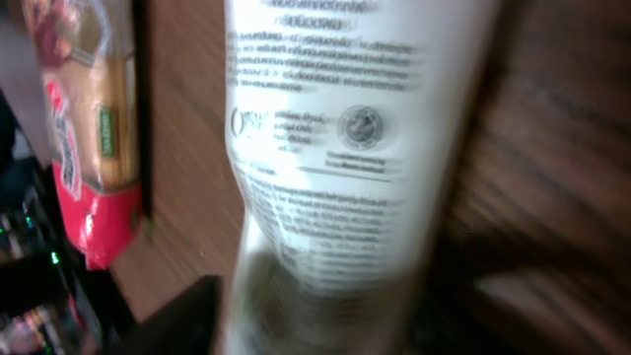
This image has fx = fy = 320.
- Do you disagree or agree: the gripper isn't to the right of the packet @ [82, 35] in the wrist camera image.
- Disagree
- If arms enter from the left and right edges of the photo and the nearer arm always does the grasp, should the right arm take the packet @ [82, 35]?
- No
